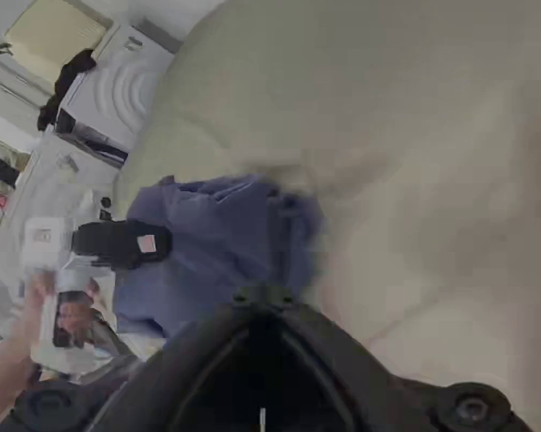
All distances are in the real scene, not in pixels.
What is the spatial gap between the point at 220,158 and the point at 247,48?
0.282 meters

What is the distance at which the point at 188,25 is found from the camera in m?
1.264

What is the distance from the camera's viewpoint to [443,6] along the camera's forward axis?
0.719 ft

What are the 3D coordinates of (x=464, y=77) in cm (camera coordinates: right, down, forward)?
(15.5, -10.1, 19.1)

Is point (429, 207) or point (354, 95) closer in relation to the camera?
point (429, 207)

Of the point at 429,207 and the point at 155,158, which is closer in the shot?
the point at 429,207

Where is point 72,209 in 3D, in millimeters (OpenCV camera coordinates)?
(-749, 8, 1015)

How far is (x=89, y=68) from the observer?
1033 mm

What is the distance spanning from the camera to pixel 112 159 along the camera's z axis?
1172mm

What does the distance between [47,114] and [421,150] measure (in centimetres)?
159.2

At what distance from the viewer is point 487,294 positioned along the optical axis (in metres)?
0.150

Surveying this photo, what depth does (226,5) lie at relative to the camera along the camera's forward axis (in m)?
0.983

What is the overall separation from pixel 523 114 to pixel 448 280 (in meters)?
0.120

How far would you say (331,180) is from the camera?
0.269 metres

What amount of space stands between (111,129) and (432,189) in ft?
4.092

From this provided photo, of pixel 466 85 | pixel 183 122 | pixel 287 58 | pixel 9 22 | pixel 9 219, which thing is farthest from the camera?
pixel 9 22

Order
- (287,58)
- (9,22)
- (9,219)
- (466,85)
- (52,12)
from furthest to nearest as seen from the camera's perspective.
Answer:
(9,22)
(52,12)
(9,219)
(287,58)
(466,85)

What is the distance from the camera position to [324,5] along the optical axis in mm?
393

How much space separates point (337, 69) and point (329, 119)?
0.229 ft

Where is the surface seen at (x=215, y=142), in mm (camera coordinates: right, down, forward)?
(-90, -117, 480)

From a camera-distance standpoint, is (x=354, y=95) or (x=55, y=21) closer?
(x=354, y=95)

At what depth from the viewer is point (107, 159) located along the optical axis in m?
1.150

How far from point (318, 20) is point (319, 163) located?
26.3 centimetres
